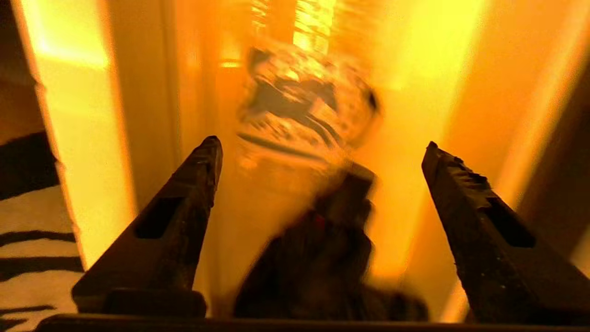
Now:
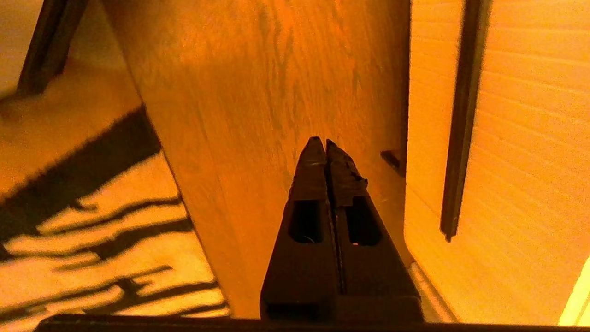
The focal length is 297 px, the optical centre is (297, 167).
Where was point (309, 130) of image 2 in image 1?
[243, 187]
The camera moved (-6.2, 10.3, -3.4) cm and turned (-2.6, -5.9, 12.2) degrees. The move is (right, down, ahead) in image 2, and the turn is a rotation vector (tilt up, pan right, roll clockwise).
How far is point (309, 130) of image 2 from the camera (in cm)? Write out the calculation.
Match in image 1: (243, 187)
Lens distortion: small
Corrected for the turn = (243, 187) rotated by (2.6, 5.9, -12.2) degrees = (278, 181)
Disparity in y = 181 - 130 = 51 px
Pixels from centre = 181 - 167 = 14 px
Depth = (focal length * move down - pixels from centre * move ahead) / disparity = (297 * 10.3 - 14 * (-3.4)) / 51 = (3059.1 - (-47.6)) / 51 = 3106.7 / 51 = 60.9 cm
